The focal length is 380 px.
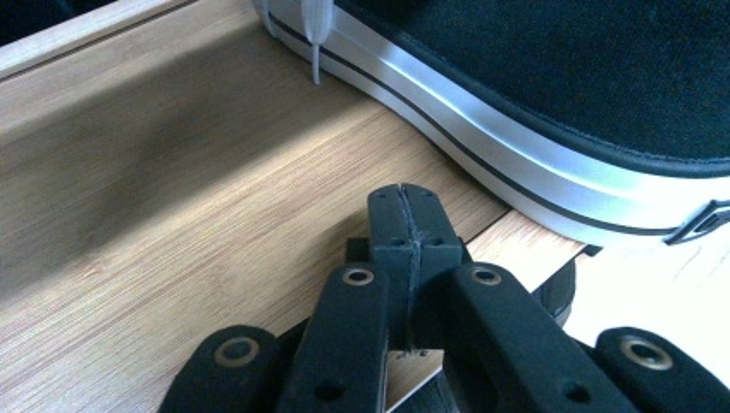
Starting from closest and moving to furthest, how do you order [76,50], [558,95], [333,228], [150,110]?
1. [558,95]
2. [333,228]
3. [150,110]
4. [76,50]

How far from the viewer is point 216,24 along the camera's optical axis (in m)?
0.177

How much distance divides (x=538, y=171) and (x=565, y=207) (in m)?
0.013

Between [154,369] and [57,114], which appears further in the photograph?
[57,114]

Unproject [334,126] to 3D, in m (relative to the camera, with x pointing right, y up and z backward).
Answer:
(-0.011, 0.030, -0.140)

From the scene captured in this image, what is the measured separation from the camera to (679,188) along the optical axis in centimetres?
8.9

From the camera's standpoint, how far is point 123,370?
99 millimetres

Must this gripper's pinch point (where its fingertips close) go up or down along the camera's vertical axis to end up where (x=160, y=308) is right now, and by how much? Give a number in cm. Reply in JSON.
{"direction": "down", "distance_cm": 2.2}

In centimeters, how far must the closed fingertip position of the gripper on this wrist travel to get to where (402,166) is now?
2.6

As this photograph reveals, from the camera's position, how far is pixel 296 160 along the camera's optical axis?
132 mm

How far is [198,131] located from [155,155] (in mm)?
18

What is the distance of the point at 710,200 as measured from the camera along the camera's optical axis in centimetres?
9.3

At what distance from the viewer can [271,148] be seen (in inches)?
5.36

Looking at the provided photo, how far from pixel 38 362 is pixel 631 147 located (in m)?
0.164

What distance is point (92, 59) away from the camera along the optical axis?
6.69 inches

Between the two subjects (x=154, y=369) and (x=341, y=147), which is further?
(x=341, y=147)

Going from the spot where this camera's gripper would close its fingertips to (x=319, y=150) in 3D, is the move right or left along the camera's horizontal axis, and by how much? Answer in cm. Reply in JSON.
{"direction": "left", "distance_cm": 2.6}

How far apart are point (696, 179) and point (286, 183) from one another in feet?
0.368

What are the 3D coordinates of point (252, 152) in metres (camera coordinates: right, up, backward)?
(-0.041, 0.020, -0.136)

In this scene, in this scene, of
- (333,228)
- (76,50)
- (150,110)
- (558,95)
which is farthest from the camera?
(76,50)

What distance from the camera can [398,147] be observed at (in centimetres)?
13.3

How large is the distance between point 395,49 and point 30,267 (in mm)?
135

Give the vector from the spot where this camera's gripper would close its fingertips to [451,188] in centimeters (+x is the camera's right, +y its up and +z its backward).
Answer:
(1.9, 1.4, -1.0)

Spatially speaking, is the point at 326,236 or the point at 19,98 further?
the point at 19,98

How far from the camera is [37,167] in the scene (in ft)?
0.457

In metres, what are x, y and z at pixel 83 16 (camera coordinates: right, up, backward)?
(-0.138, 0.094, -0.182)

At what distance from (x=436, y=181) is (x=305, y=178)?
44 mm
